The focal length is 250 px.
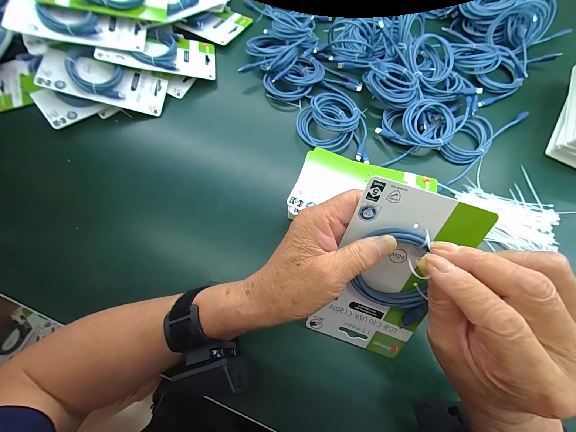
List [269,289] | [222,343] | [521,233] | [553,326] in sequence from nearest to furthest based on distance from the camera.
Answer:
[553,326] → [269,289] → [222,343] → [521,233]

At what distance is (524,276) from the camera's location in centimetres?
13.9

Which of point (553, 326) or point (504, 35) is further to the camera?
point (504, 35)

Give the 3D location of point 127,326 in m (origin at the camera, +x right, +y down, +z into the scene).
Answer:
(-0.146, 0.101, 0.229)

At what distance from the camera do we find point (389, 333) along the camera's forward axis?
25.5 cm

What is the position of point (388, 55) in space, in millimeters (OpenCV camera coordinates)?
(180, -289, 451)

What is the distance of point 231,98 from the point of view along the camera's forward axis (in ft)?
1.524

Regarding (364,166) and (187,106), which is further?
(187,106)

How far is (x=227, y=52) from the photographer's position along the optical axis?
1.601ft

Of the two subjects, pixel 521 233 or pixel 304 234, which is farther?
pixel 521 233

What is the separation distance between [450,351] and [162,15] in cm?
61.0

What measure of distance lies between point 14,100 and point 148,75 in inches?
9.48

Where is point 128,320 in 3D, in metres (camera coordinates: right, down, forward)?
(-0.147, 0.097, 0.232)

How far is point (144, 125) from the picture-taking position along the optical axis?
1.389 ft

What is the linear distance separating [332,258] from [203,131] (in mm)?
357

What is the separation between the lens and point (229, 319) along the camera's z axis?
0.207 m

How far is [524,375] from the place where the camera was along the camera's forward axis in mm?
129

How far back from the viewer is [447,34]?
1.578 ft

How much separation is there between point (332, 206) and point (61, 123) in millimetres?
469

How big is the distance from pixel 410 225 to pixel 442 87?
13.85 inches

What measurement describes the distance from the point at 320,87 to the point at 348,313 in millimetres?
379

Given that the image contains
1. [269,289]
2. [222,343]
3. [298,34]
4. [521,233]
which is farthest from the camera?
[298,34]

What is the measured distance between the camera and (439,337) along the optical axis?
17.8 centimetres
